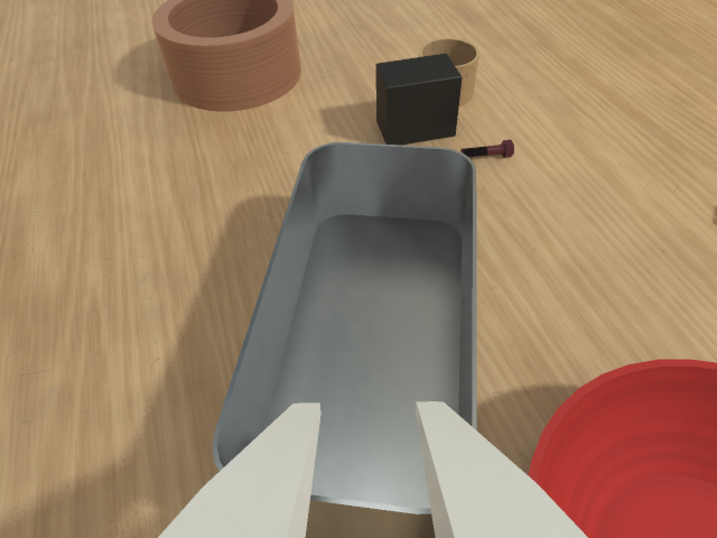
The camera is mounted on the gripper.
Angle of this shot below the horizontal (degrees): 49
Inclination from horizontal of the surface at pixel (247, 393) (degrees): 90
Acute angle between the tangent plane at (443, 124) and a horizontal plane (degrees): 90
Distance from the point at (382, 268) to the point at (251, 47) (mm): 181
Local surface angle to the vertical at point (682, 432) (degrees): 46
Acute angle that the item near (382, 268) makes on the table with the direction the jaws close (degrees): 82
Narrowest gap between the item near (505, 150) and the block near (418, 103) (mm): 20
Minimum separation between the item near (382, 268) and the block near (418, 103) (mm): 63
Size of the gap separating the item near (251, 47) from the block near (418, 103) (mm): 76
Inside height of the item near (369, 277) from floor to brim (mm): 48
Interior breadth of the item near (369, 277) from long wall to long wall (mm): 80
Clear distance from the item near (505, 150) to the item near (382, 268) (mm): 54
